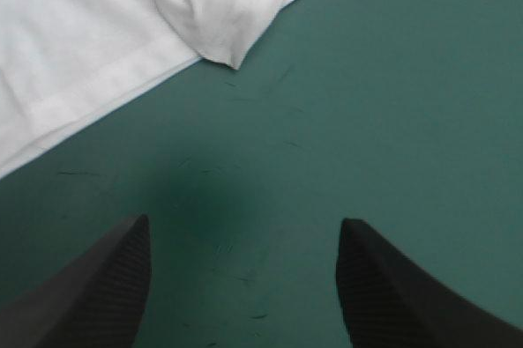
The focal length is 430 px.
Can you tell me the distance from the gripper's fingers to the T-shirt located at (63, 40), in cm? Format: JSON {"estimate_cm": 19.4}
